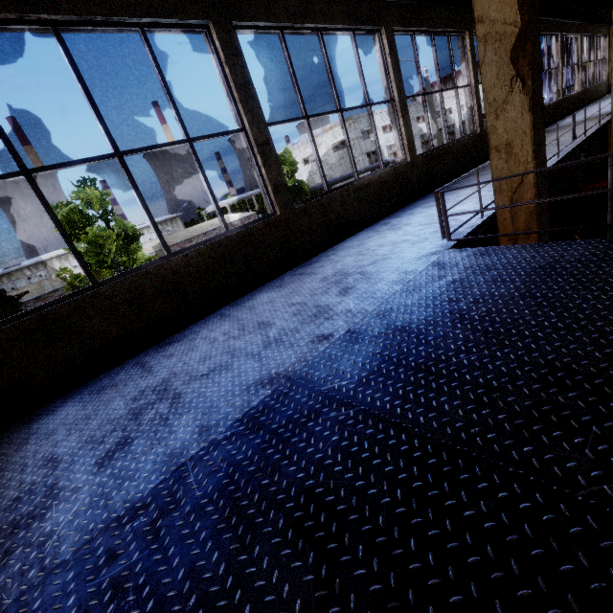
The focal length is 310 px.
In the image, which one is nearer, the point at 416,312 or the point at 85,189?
the point at 416,312

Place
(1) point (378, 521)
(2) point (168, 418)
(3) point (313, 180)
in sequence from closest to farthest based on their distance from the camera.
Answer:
(1) point (378, 521) < (2) point (168, 418) < (3) point (313, 180)

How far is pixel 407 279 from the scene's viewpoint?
316 centimetres

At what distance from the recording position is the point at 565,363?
1511 mm

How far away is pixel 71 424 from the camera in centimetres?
270

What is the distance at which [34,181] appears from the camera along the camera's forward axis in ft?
10.4

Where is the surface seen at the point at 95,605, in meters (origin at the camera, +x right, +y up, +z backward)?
(-0.83, -1.17, -1.20)

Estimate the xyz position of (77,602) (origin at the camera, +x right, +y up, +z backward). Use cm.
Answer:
(-93, -120, -124)

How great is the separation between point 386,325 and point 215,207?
3.19 m

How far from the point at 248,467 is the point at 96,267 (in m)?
20.9

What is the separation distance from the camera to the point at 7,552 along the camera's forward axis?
1.61m

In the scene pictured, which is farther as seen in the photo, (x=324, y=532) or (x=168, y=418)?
(x=168, y=418)

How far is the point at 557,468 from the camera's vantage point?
110cm

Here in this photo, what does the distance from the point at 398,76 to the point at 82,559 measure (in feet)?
28.7

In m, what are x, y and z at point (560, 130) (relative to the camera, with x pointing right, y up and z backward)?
(8.97, 6.20, -10.81)

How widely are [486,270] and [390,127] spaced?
75.8 meters

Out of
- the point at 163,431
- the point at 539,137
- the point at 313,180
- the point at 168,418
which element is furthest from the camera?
the point at 313,180

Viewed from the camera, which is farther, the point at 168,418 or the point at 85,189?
the point at 85,189

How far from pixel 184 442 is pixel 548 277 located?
9.25 feet

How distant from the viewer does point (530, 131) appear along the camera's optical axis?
3502 mm

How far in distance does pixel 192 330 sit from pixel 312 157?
195 feet

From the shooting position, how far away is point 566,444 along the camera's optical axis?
3.81 ft

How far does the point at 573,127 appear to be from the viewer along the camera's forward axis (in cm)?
684
